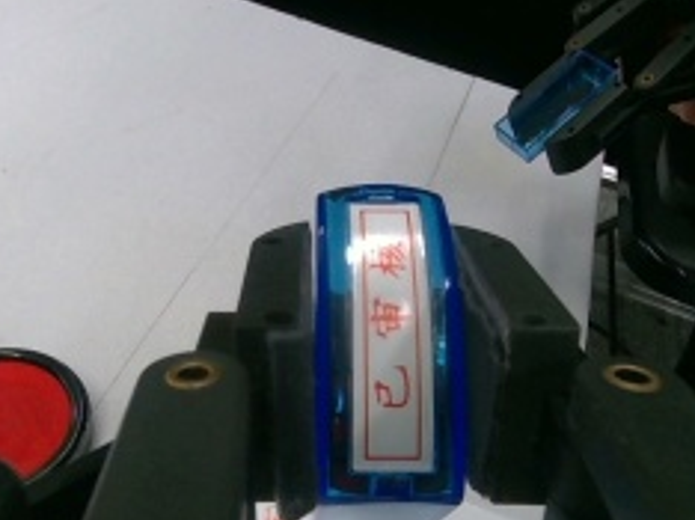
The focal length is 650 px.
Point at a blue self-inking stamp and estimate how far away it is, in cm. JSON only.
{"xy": [390, 414], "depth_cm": 8.4}
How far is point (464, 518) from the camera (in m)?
0.263
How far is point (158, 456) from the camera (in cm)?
6.4
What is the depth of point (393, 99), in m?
0.449
